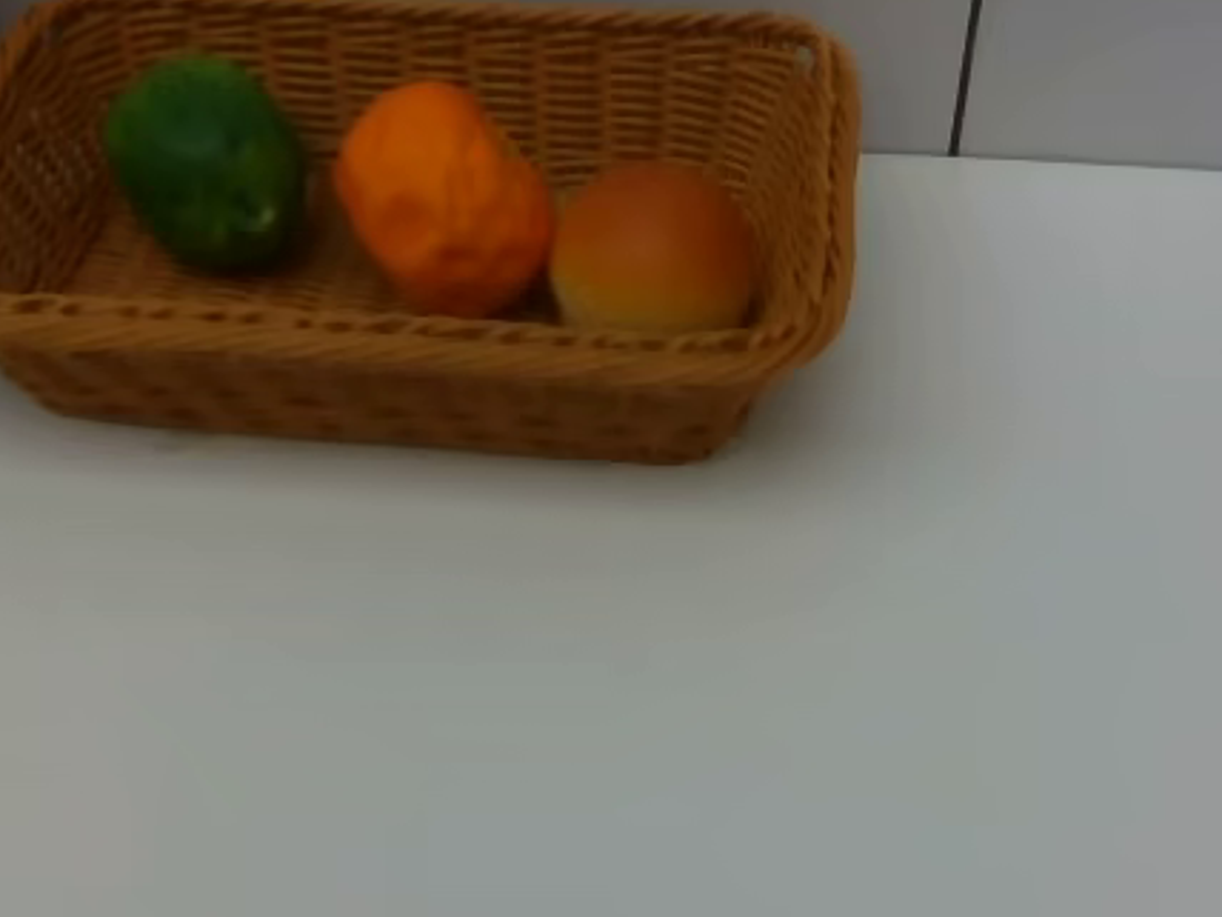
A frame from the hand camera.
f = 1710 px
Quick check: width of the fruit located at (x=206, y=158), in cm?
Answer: 5.7 cm
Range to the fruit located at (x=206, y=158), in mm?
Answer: 533 mm
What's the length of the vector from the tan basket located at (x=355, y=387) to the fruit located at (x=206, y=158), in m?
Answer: 0.106 m
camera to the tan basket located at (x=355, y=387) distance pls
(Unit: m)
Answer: 0.482 m
